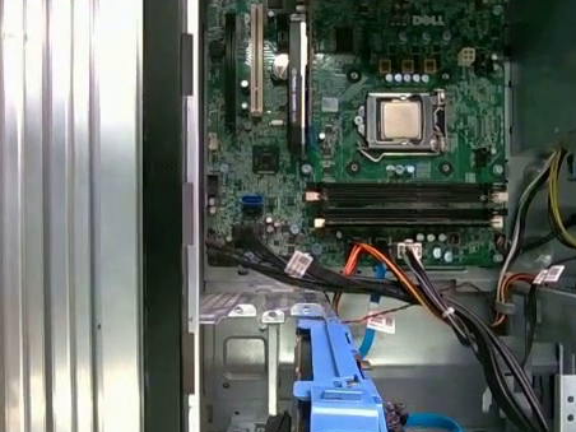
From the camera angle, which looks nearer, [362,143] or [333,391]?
[333,391]

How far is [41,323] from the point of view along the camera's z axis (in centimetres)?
42.7

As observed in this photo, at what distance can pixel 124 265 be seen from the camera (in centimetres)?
42.8

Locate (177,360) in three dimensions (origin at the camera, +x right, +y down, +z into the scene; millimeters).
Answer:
(-55, 72, 250)

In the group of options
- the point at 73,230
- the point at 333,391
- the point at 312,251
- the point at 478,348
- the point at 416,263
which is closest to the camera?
the point at 333,391

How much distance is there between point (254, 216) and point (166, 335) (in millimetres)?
170

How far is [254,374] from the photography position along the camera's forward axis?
0.418 metres

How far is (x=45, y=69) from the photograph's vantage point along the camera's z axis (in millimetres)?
433

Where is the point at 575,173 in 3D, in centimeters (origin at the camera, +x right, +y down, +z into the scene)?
(24.3, -3.6, 41.9)

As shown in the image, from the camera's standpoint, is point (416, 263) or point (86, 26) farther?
point (86, 26)

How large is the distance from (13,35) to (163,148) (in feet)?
0.895

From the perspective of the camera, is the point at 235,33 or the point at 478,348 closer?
the point at 478,348

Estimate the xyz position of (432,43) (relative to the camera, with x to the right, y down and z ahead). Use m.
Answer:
(0.118, -0.140, 0.414)

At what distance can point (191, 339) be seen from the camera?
0.840 feet

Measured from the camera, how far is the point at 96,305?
0.427 m

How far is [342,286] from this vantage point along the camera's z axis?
347 millimetres

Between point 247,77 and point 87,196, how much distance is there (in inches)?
6.60

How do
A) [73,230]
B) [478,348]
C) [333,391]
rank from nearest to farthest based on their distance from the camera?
[333,391] → [478,348] → [73,230]

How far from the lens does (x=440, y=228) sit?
0.405 metres

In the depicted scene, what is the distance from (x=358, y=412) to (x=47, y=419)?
393 mm

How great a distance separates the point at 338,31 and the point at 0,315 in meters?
0.368

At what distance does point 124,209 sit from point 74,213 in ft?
0.138

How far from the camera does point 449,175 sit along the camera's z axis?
410 millimetres
